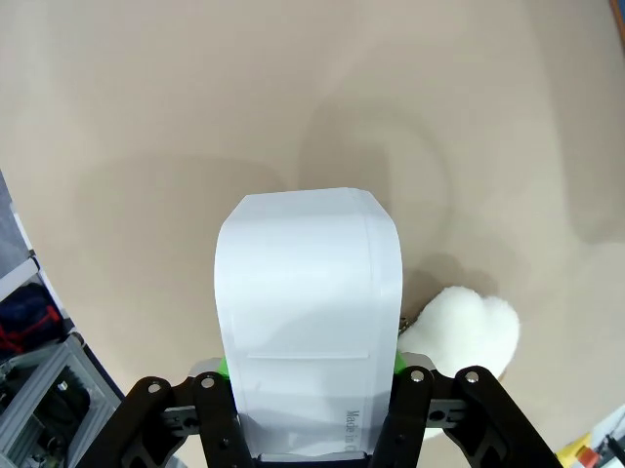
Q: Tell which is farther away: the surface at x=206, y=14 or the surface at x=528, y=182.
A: the surface at x=528, y=182
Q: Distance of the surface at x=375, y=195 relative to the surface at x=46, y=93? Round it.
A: 7 inches
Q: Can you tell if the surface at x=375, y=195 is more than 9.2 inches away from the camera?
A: no
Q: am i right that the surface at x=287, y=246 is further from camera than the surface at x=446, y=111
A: no
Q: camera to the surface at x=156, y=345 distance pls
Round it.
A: 8 inches
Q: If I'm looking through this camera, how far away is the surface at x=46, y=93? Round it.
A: 6 inches
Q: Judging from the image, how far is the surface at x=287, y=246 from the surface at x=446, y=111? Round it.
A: 5 inches
